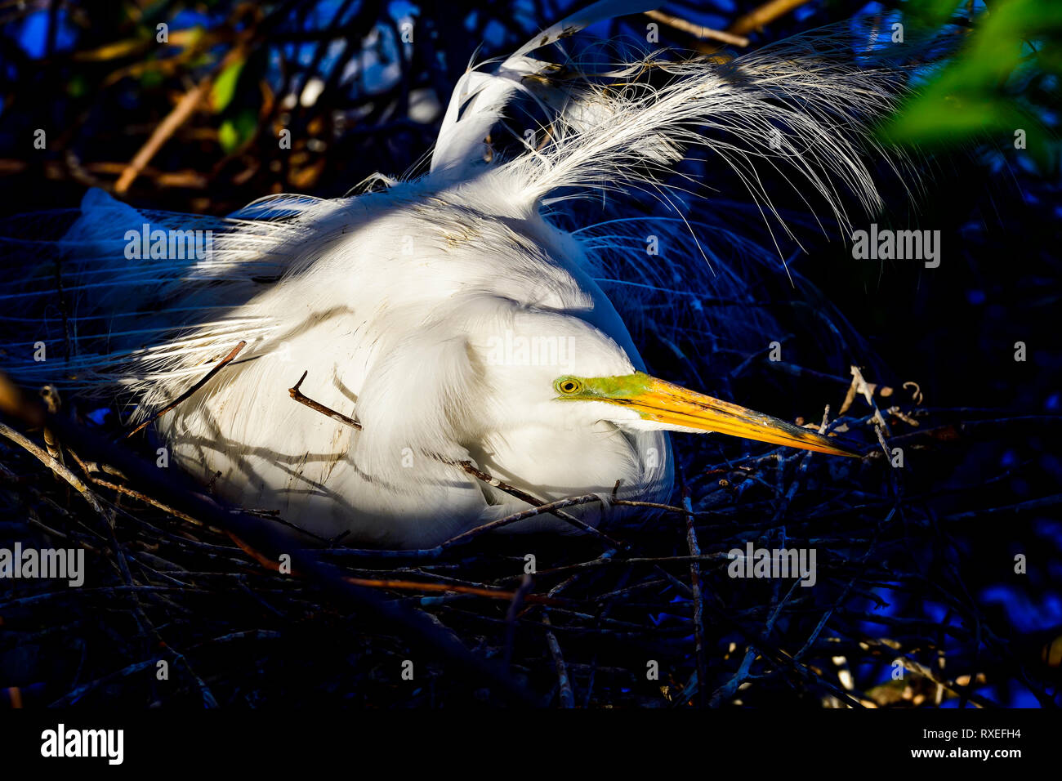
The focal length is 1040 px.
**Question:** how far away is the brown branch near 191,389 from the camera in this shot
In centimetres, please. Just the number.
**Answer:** 49.2

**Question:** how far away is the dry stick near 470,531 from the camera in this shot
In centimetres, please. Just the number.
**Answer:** 45.6

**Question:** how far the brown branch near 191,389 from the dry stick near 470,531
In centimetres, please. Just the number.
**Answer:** 15.3

